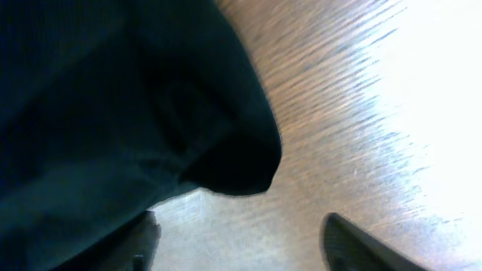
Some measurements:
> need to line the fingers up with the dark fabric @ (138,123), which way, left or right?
Left
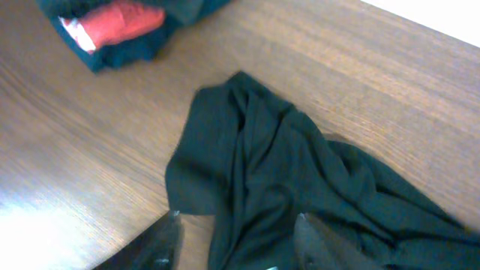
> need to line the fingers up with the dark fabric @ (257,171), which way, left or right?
Right
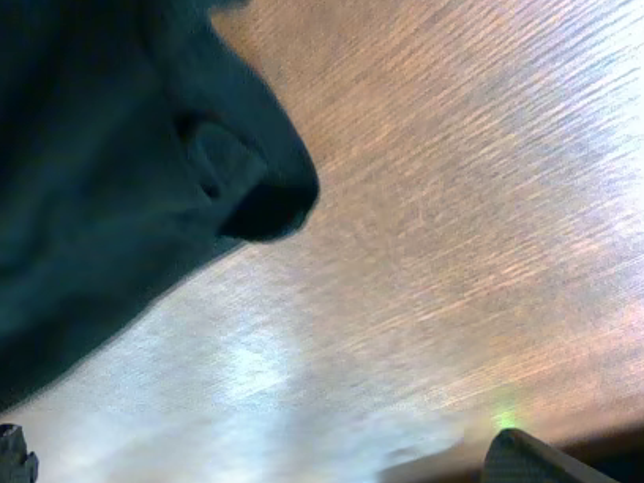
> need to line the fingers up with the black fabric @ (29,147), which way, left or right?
Left
